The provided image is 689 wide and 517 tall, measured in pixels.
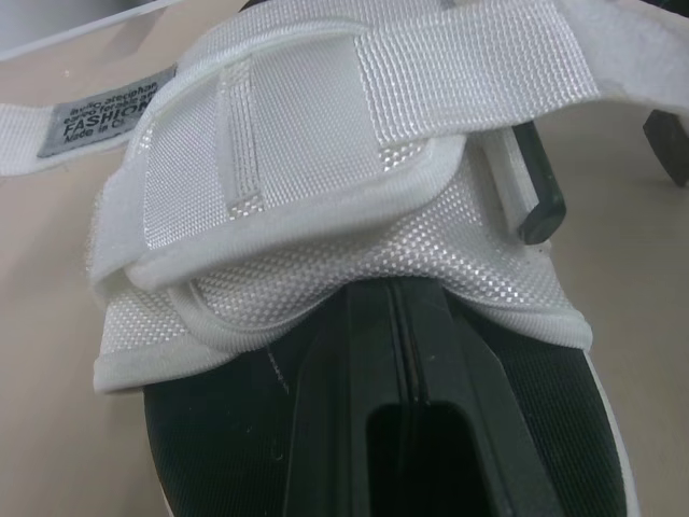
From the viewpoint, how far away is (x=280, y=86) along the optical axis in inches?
3.33

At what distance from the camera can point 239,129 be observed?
0.273 ft

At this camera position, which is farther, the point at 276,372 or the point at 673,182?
the point at 673,182

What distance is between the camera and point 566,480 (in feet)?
0.246

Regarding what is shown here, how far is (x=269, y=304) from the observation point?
79 mm

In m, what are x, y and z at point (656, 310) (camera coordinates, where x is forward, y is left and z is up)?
(0.098, -0.073, -0.012)

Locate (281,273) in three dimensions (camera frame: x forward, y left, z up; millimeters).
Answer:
(77, 12, -3)

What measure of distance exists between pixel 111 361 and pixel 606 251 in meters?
0.128

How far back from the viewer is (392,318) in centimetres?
6.6

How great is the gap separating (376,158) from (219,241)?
0.031m

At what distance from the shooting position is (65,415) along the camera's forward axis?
0.124 metres

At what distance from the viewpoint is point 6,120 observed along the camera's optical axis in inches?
5.41

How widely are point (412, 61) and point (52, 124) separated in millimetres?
128

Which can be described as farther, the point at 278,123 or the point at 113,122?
the point at 113,122

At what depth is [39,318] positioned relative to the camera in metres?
0.158

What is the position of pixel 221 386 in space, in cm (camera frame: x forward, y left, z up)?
(8.8, 2.6, -2.6)

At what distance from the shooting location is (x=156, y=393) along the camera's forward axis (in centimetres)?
9.2

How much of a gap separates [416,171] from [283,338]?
40 mm

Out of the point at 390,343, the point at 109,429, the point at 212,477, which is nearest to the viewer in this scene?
the point at 390,343

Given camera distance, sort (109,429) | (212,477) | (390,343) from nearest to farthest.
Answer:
(390,343)
(212,477)
(109,429)

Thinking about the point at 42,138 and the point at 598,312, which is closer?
the point at 598,312

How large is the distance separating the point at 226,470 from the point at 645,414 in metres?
0.085

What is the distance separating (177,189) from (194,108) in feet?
0.067
